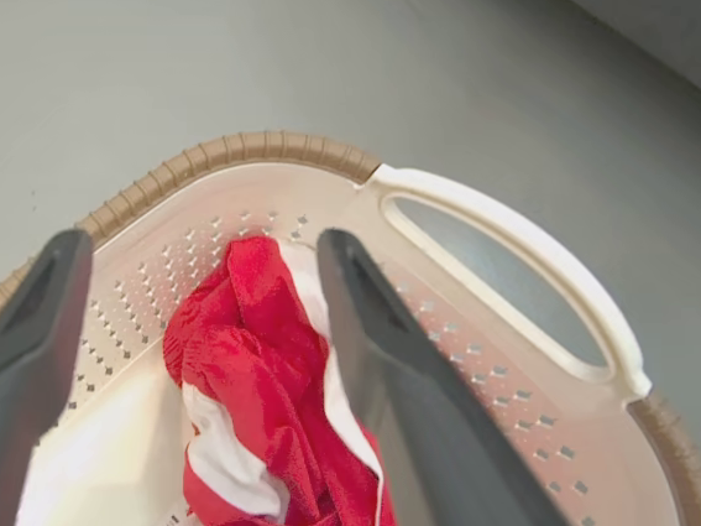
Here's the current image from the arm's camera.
Input: does pixel 395,4 sit further than 27 inches away from the lens
True or false?
Output: false
Input: Range to pixel 369,92?
Output: ~16.7 inches
Input: Need to know if pixel 179,470 is further from the camera than pixel 502,24. True or false?
Output: false
Input: Does pixel 293,95 or pixel 281,456 sit farther from the camera?
Output: pixel 293,95
Input: Tell me the distance from the camera to pixel 134,451.
Output: ~12.2 inches
